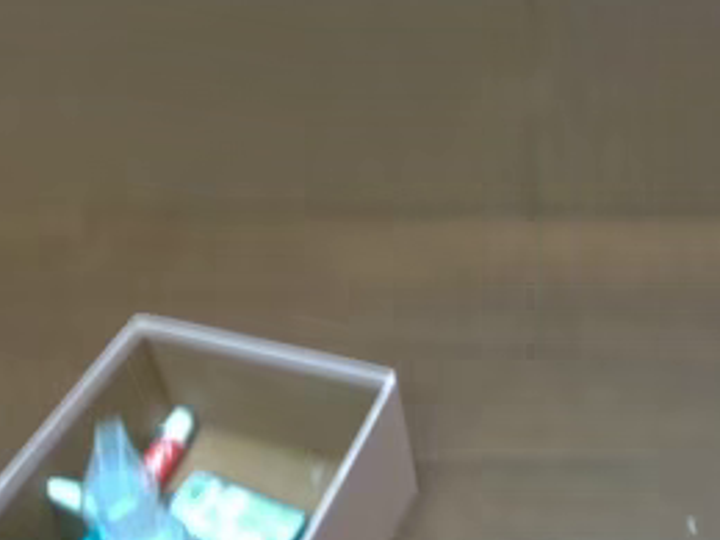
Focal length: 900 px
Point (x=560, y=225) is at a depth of 75.3cm.
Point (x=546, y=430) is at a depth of 59.0cm.
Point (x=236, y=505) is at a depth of 54.1cm.
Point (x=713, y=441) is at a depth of 56.3cm.
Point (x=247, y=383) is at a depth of 57.2cm.
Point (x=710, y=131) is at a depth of 68.3cm.
